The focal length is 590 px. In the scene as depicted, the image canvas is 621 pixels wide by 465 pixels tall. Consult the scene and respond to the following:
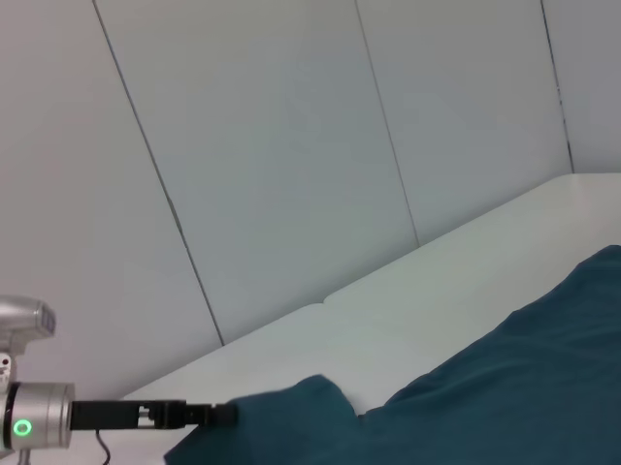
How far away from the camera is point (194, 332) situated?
2.910 feet

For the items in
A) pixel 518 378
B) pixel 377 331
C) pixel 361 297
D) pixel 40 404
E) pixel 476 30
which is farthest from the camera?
pixel 476 30

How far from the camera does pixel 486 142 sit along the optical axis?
1075 mm

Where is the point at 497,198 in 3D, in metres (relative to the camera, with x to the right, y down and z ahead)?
(0.340, -0.068, 1.109)

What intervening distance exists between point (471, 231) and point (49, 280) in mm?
663

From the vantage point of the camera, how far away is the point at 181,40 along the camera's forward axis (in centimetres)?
81.0

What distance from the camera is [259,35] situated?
0.856 metres

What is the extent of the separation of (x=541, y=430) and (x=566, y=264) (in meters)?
0.339

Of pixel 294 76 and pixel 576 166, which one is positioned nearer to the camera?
pixel 294 76

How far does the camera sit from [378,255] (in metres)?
1.013

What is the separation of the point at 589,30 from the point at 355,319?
2.146ft

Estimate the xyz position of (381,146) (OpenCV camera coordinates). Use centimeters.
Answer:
(11.0, -14.6, 97.9)

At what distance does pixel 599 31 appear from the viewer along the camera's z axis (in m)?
1.000

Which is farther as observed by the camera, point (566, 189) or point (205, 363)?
point (566, 189)

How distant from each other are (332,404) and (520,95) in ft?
2.426

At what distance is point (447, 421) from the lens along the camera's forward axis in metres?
0.527

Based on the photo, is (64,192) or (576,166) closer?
(64,192)

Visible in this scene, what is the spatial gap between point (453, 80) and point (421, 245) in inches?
11.46

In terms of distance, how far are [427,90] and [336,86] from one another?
0.175 meters

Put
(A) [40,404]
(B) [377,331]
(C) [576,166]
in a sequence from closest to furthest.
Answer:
(A) [40,404]
(B) [377,331]
(C) [576,166]

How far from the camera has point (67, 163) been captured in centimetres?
77.1

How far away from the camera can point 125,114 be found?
792mm

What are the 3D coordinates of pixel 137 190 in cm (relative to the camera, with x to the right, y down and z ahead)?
(-24.7, -6.1, 81.6)
